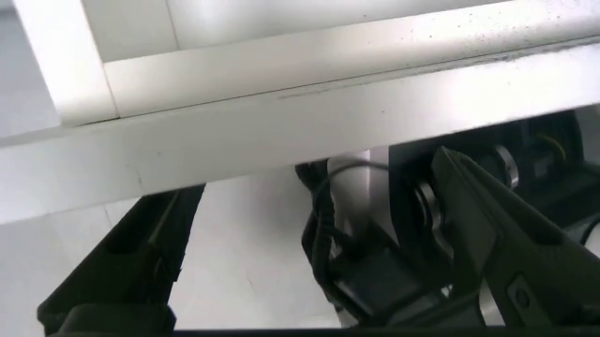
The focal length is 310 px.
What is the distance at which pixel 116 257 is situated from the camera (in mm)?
77

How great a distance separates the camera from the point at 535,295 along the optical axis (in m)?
0.074

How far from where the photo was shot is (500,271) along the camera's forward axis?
8.8 centimetres

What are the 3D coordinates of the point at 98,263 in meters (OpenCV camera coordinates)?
(-0.050, 0.022, 0.075)

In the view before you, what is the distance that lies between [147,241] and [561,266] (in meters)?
0.105

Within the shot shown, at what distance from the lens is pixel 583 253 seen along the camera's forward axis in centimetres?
7.5

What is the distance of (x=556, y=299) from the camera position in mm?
68

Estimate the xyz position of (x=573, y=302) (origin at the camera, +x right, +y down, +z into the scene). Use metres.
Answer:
(0.058, 0.028, 0.064)

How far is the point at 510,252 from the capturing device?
8.2 centimetres

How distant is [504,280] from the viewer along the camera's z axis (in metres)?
0.086

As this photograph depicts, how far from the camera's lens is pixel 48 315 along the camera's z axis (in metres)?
0.064

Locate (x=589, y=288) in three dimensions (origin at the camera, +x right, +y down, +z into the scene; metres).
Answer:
(0.063, 0.025, 0.066)

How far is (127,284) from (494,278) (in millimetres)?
101

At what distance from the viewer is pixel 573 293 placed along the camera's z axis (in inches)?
2.55
